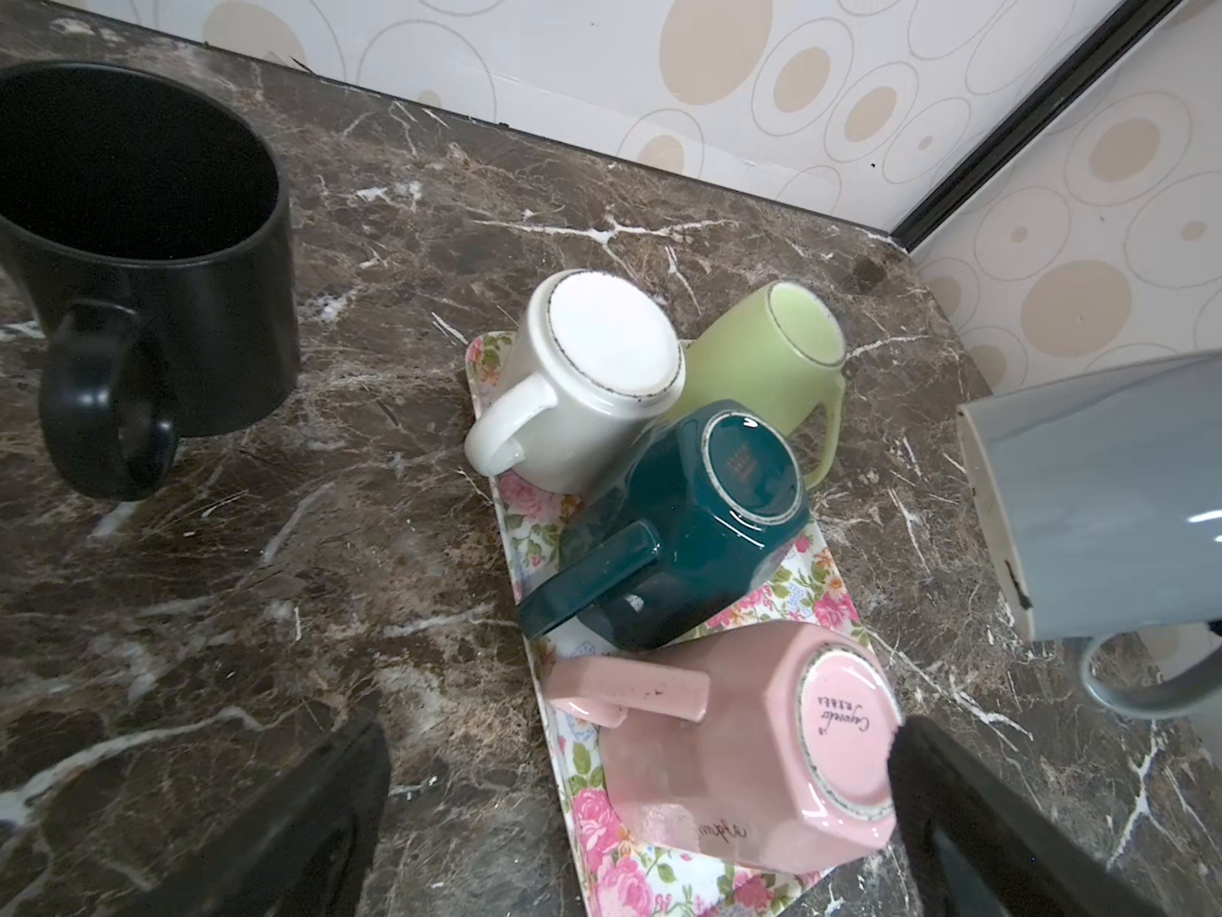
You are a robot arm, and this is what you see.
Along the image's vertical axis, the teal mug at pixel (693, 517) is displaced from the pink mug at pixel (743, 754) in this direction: up.
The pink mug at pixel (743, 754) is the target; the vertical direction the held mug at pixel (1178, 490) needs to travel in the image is down.
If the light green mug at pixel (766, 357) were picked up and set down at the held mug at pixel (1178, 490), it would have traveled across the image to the right.
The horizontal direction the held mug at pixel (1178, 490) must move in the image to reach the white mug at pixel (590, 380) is left.
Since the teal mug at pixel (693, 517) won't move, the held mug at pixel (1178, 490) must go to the left in the image to meet it.
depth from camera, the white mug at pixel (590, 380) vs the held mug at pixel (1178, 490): farther
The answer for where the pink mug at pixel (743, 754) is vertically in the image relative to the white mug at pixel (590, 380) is down.
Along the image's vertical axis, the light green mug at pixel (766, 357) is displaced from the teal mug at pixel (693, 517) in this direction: up.
